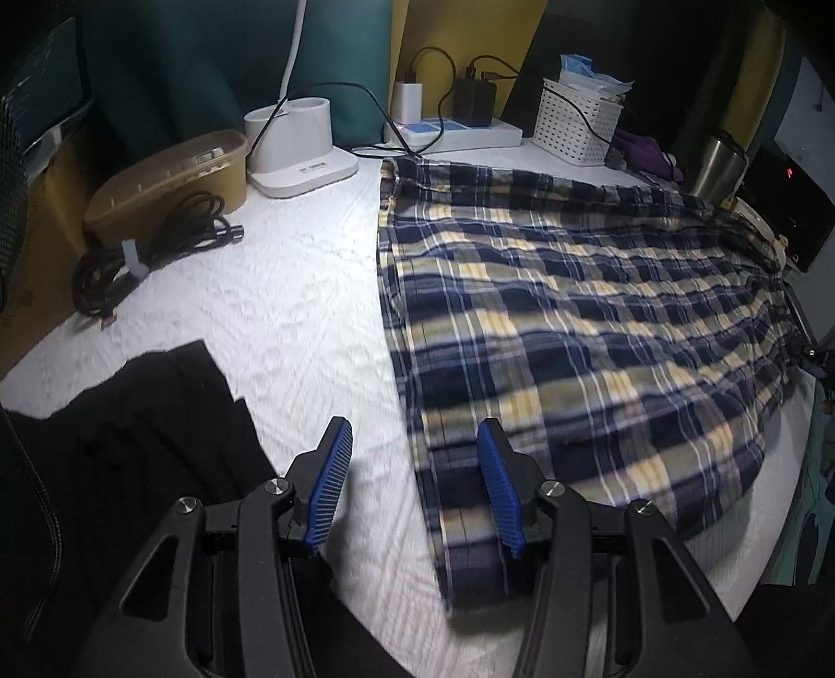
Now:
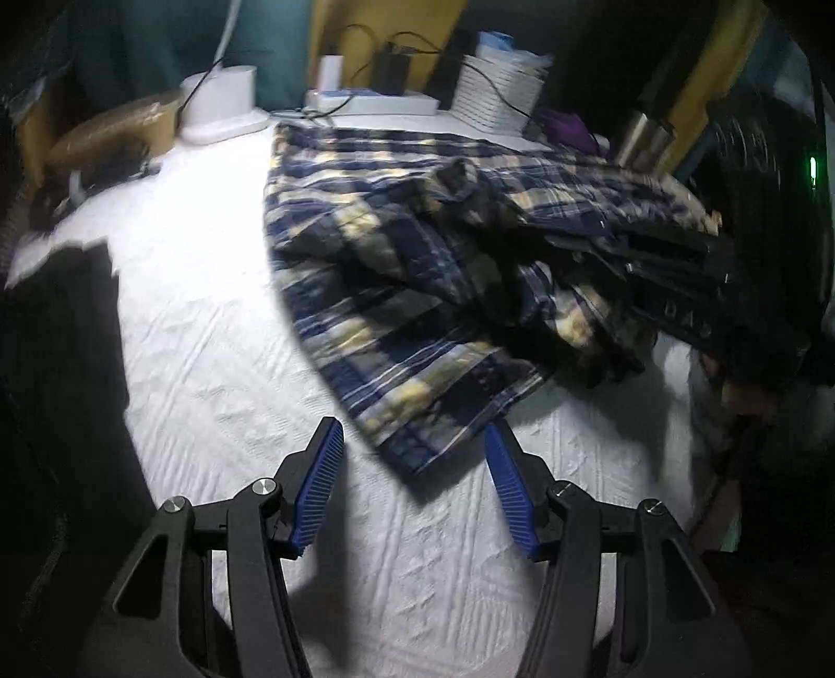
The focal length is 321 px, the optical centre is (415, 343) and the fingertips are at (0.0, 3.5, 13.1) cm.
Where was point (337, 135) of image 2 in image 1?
[452, 180]
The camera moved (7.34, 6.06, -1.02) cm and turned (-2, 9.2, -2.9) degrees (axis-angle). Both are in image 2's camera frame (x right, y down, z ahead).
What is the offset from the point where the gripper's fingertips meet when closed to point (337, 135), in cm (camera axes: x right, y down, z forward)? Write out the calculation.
In image 1: (452, 180)
Lens distortion: too large to triangulate
Estimated depth ≈ 23.3 cm
Right of the camera ≈ -6.8 cm
Down from the camera ≈ -18.3 cm
From the fingertips = (right, down, depth) − fingertips = (-6.8, -18.3, 23.3) − (0.0, 3.5, 13.1) = (-6.8, -21.8, 10.2) cm
Between the fingers? no
